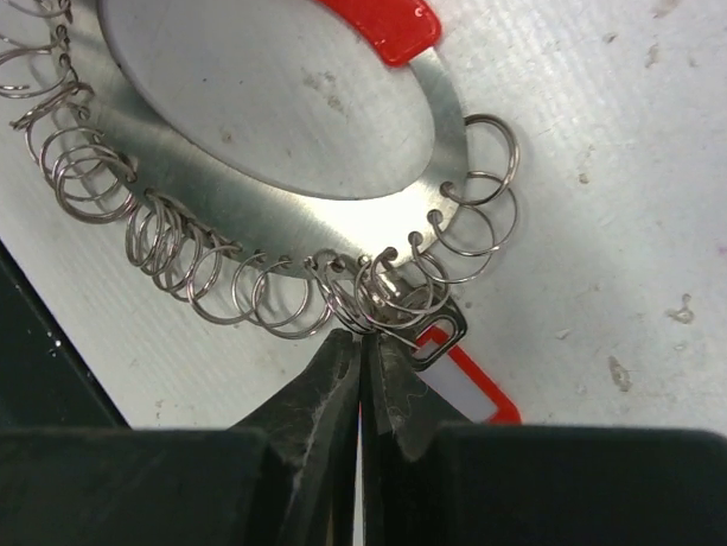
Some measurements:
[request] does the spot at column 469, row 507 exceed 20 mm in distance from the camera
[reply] Yes
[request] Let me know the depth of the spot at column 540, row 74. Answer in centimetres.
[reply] Relative to the camera, the spot at column 540, row 74 sits at a depth of 13.0 cm.
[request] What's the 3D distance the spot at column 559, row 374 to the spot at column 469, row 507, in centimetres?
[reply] The distance from the spot at column 559, row 374 to the spot at column 469, row 507 is 12.8 cm.
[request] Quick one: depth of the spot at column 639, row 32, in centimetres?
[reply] Seen from the camera, the spot at column 639, row 32 lies at a depth of 12.3 cm.
